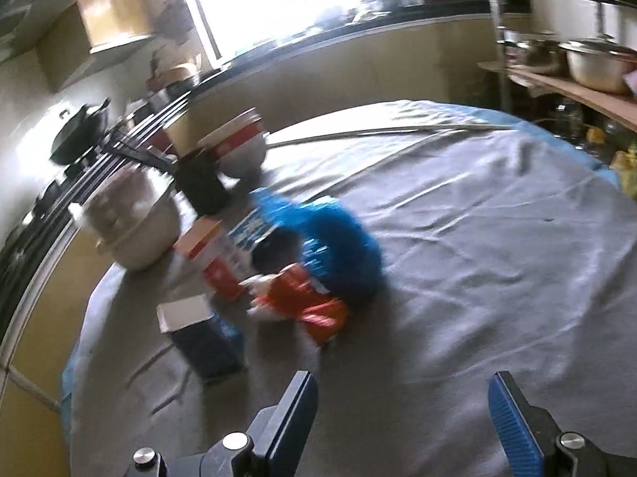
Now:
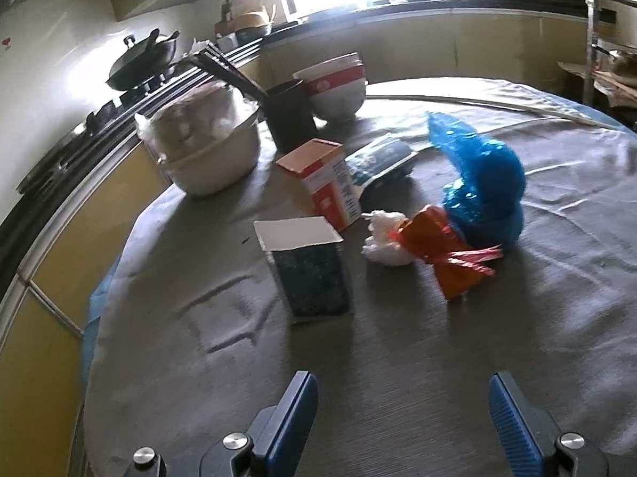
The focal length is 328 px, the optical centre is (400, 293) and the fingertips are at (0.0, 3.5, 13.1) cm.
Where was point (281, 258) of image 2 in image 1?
[176, 336]
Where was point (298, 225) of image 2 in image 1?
[185, 306]
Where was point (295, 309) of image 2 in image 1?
[202, 372]
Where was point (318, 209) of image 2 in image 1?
[212, 281]
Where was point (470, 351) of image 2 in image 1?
[340, 392]
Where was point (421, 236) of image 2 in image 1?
[284, 296]
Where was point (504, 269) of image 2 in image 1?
[373, 307]
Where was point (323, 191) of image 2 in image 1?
[214, 265]
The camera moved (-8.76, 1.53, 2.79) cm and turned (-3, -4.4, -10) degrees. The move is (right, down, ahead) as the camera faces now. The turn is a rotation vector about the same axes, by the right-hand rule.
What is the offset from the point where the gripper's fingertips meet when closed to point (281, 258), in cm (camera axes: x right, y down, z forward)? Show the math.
Match in image 1: (176, 336)
Lens distortion: too large to triangulate
Estimated depth ≈ 20.4 cm
Right of the camera ≈ -7.8 cm
Down from the camera ≈ -2.3 cm
Offset = (right, down, depth) − fingertips = (-7.8, -2.3, 20.4) − (0.0, 3.5, 13.1) = (-7.8, -5.8, 7.3) cm
Is that point where the fingertips would close? no
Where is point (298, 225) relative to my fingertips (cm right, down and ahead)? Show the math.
Match in image 1: (185, 306)
Lens distortion: too large to triangulate
Estimated depth ≈ 21.6 cm
Right of the camera ≈ -7.1 cm
Down from the camera ≈ -4.7 cm
Offset = (right, down, depth) − fingertips = (-7.1, -4.7, 21.6) − (0.0, 3.5, 13.1) = (-7.1, -8.2, 8.5) cm
Is that point where the fingertips would close? no
